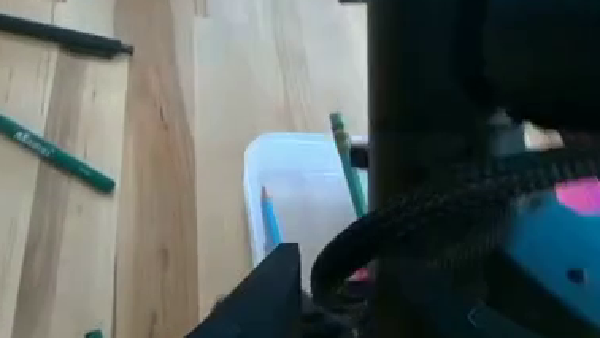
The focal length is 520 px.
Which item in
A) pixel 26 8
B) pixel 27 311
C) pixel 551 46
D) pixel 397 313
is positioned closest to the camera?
pixel 397 313

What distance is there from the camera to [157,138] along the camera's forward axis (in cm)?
31.5

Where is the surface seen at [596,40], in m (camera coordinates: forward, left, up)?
(0.113, -0.064, 0.028)

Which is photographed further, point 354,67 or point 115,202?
point 354,67

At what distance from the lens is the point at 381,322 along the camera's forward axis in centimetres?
9.0

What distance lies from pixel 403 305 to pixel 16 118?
0.282 m

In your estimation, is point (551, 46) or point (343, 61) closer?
point (551, 46)

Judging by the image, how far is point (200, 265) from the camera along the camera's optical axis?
28.0cm

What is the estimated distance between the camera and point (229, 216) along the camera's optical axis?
303mm

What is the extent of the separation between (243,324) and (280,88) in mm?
315

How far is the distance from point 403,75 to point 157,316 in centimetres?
18.0

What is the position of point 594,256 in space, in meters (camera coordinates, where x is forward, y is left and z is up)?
(0.152, -0.085, -0.025)

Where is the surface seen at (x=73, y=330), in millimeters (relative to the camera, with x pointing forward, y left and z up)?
(241, 108, -77)

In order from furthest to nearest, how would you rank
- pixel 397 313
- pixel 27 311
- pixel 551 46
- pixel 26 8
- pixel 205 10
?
pixel 205 10 > pixel 26 8 > pixel 27 311 > pixel 551 46 > pixel 397 313

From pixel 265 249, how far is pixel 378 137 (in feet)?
0.494

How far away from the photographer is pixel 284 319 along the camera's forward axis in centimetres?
7.4

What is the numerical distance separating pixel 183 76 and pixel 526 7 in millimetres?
261

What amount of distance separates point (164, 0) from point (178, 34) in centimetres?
3.5

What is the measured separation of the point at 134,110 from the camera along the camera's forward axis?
321 millimetres

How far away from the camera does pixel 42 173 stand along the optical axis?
27.8cm

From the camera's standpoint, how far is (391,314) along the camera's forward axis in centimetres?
8.5

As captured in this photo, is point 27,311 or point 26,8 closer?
point 27,311

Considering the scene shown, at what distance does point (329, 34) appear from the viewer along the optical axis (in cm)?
42.6
